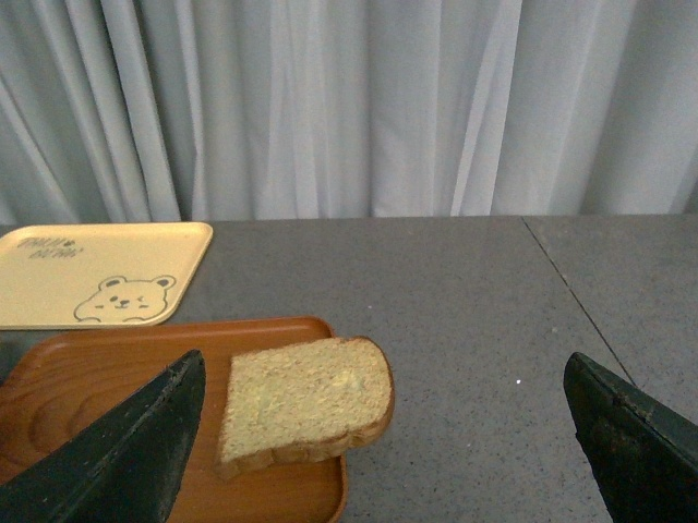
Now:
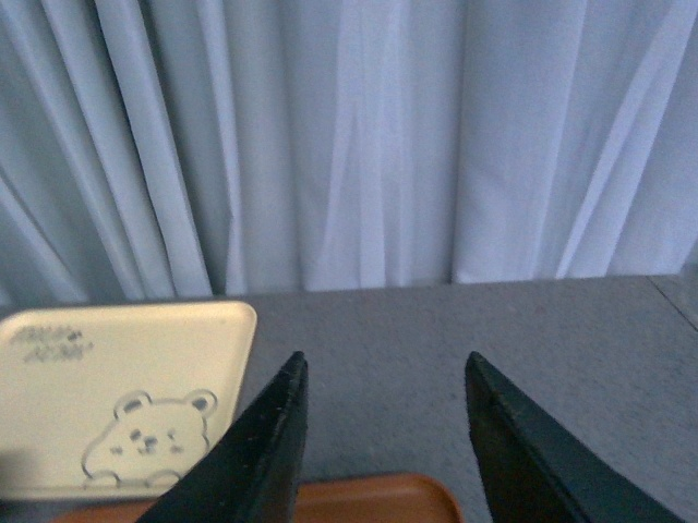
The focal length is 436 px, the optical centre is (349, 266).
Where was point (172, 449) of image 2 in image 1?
[140, 306]
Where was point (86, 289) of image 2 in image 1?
[79, 213]
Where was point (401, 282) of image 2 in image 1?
[331, 215]
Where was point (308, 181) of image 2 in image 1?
[254, 126]
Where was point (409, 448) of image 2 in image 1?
[310, 308]
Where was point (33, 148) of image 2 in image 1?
[42, 92]
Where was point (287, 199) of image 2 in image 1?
[240, 142]
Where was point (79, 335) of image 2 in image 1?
[72, 242]
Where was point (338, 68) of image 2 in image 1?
[272, 37]
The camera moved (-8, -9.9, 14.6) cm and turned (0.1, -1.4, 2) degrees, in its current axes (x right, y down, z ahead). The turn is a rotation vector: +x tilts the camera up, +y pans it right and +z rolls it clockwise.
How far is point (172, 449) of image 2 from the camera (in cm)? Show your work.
Match in image 1: (140, 306)
Lens distortion: small
Without the rotation = (140, 306) rotated by (-0.1, 1.4, -2) degrees = (154, 313)
Disparity in y = 313 - 449 = -136 px
Pixels from centre = 313 - 266 = 47 px
Depth = (focal length * move down - pixels from centre * move ahead) / disparity = (436 * (-9.9) - 47 * 14.6) / (-136) = (-4316.4 - 686.2) / (-136) = -5002.6 / (-136) = 36.8 cm
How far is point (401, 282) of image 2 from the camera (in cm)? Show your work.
Match in image 1: (331, 215)
Lens distortion: small
Without the rotation = (331, 215) rotated by (-0.1, 1.4, -2) degrees = (340, 216)
Disparity in y = 216 - 282 = -66 px
Pixels from centre = 216 - 266 = -50 px
Depth = (focal length * move down - pixels from centre * move ahead) / disparity = (436 * (-9.9) - (-50) * 14.6) / (-66) = (-4316.4 - (-730)) / (-66) = -3586.4 / (-66) = 54.3 cm
